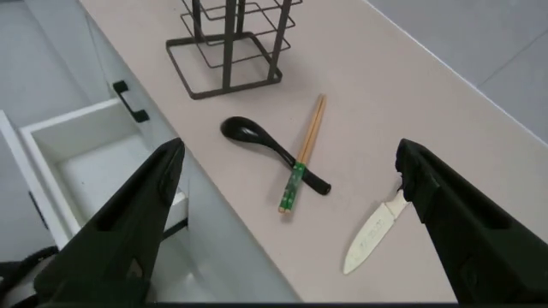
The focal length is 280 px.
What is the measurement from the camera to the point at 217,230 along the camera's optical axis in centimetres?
46.3

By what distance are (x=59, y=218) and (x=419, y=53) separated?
2.711ft

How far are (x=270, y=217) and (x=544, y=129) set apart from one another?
0.632 meters

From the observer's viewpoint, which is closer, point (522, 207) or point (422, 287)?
point (422, 287)

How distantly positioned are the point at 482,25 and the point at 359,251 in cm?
56.7

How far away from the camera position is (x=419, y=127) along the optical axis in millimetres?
498

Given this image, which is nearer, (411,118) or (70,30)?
(411,118)

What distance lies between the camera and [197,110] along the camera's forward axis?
0.383 m

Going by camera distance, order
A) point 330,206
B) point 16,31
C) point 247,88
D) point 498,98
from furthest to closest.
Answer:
point 16,31
point 498,98
point 247,88
point 330,206

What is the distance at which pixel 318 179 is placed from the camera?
1.192ft

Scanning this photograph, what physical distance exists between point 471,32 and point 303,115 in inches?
18.12

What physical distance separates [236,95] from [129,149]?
490 millimetres

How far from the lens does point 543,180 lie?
51.5 centimetres

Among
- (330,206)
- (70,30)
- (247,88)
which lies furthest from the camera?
(70,30)

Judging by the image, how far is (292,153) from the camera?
1.268 ft

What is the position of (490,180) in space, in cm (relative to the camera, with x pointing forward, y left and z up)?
(47.4, -37.5, -4.3)

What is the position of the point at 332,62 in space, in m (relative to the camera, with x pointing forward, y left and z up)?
(0.534, -0.117, 0.177)

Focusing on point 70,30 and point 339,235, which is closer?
point 339,235

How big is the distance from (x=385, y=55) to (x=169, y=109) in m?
0.474

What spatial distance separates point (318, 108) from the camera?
436 millimetres

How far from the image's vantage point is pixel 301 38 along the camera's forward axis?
545 mm

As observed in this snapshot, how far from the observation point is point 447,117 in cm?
53.9

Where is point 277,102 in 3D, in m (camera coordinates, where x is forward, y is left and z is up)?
(0.433, -0.010, 0.081)
